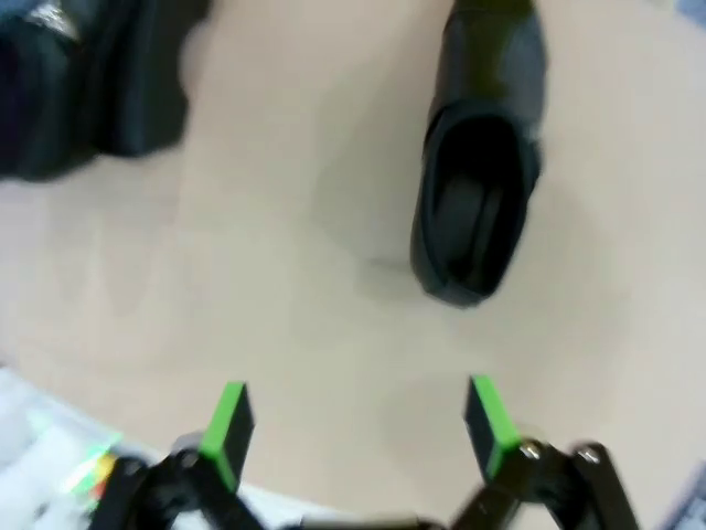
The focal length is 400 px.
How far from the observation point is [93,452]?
631mm

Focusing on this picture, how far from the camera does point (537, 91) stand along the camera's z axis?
0.25 metres

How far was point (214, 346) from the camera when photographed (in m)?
0.37

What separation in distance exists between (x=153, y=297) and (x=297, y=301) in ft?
0.51

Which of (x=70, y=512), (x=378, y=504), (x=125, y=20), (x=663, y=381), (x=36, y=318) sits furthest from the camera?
(x=70, y=512)

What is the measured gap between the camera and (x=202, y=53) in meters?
0.32

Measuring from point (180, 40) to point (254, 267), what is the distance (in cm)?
21.6

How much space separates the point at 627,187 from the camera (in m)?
0.28

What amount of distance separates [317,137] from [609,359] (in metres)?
0.33

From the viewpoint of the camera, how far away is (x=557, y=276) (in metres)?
0.31

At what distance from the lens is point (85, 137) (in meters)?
0.25

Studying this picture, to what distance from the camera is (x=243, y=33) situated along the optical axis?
307 mm

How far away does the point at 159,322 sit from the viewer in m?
0.38

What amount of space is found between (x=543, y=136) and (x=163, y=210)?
34.6cm

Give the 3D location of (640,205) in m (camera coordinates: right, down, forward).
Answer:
(0.252, -0.059, 0.284)

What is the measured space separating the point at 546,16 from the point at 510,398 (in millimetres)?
343

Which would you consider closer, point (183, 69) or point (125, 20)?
point (125, 20)

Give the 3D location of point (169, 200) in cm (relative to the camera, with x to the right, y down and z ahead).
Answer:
(-17.4, -6.9, 35.0)

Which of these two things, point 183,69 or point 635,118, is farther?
point 183,69

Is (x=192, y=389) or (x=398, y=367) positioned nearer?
(x=398, y=367)

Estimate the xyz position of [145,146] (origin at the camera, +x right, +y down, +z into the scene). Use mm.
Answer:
(-167, -102, 282)

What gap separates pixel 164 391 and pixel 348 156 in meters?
0.31

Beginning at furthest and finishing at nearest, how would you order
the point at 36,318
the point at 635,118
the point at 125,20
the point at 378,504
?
the point at 36,318, the point at 378,504, the point at 635,118, the point at 125,20
